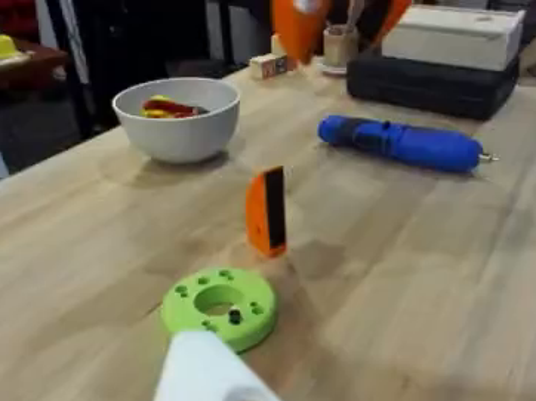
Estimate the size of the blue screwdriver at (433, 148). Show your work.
True size ≈ 22.1 cm
Edge pixels: (319, 133), (495, 157)
Size in pixels = √((495 − 319)² + (157 − 133)²) = 178 px
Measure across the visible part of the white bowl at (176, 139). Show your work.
True size ≈ 13.3 cm
Edge pixels: (119, 119), (237, 119)
Size in pixels = 237 − 119 = 118 px
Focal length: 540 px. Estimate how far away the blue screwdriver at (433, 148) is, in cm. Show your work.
Distance = focal length × true size / size in pixels = 540 × 22.1 / 178 = 67.0 cm
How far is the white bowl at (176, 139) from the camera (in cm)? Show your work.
Distance = focal length × true size / size in pixels = 540 × 13.3 / 118 = 60.9 cm
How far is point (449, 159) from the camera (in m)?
0.620
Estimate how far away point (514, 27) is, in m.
0.768
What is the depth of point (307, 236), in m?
0.533
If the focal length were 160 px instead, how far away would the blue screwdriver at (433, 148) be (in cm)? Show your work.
Distance = focal length × true size / size in pixels = 160 × 22.1 / 178 = 19.9 cm
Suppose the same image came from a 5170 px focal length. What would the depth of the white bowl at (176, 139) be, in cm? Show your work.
Distance = focal length × true size / size in pixels = 5170 × 13.3 / 118 = 582.7 cm
